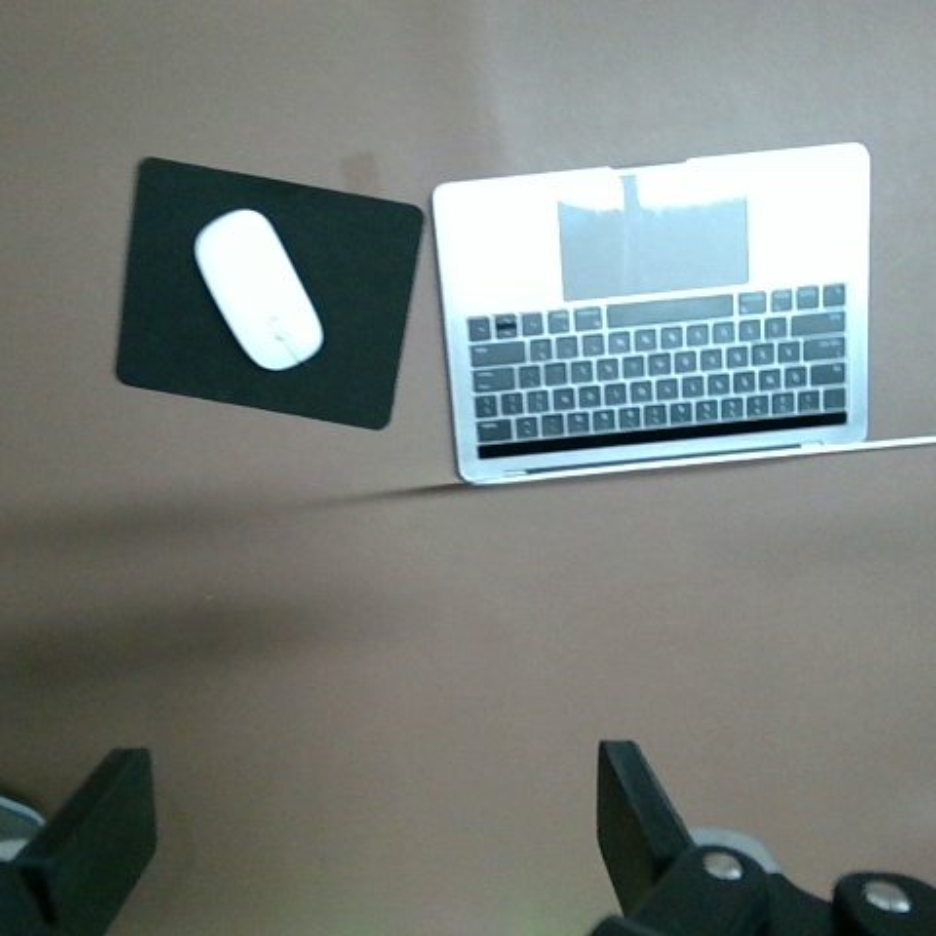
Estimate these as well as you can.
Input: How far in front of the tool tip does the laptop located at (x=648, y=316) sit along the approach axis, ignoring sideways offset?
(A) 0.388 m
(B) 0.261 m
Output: A
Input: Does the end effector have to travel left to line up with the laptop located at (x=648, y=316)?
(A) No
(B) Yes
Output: A
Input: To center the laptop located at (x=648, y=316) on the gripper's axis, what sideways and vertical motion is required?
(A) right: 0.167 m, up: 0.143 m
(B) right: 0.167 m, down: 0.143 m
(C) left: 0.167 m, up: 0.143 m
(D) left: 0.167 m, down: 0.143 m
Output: A
